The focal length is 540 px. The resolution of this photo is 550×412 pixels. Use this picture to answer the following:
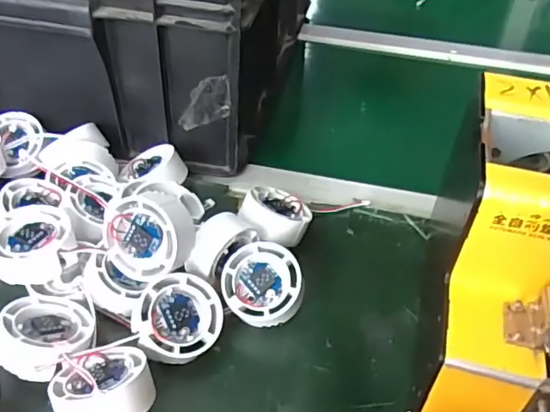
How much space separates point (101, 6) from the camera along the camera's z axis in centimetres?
40.5

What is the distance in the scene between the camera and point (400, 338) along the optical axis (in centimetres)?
36.7

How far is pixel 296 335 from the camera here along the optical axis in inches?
14.29

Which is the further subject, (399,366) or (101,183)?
(101,183)

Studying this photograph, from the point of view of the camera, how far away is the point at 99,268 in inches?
14.04

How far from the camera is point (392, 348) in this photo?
0.36 meters

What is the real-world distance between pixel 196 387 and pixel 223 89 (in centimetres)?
23.1

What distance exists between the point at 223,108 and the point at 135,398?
24.4cm

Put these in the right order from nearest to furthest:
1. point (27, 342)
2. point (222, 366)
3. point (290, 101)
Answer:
point (27, 342), point (222, 366), point (290, 101)

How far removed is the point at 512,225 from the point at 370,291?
146 millimetres

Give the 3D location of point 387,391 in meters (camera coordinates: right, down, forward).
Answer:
(0.070, 0.117, 0.335)

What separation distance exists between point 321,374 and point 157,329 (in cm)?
10.6

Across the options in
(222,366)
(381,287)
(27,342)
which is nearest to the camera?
(27,342)

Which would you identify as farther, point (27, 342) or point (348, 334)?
point (348, 334)

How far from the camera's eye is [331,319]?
0.37 metres

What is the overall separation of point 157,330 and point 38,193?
168 millimetres

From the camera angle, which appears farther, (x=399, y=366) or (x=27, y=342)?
(x=399, y=366)

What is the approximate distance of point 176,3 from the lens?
391 mm

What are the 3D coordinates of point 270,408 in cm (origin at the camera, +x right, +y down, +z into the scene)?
(-0.3, 12.2, 32.1)

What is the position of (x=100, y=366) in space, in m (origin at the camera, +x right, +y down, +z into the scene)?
(-0.103, 0.095, 0.315)

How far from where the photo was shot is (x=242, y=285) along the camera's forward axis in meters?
0.36

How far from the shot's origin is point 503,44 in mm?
1016
